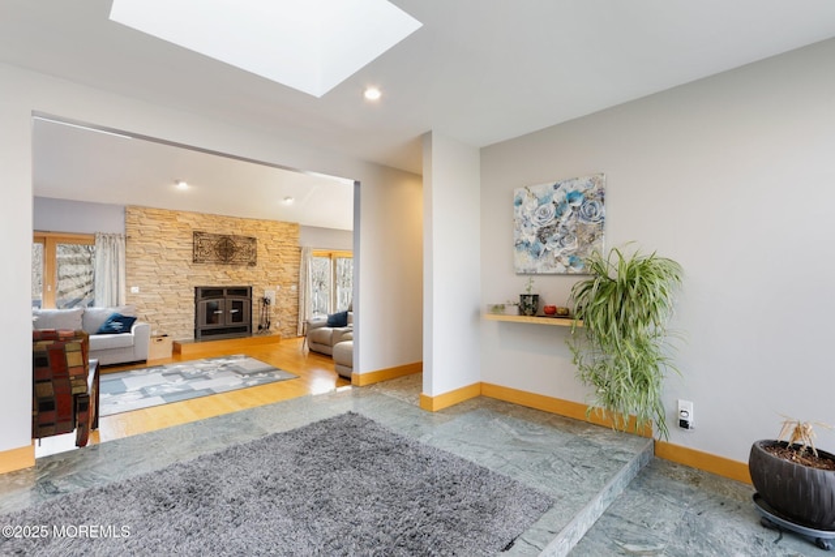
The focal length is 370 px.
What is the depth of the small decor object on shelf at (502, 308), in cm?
350.7
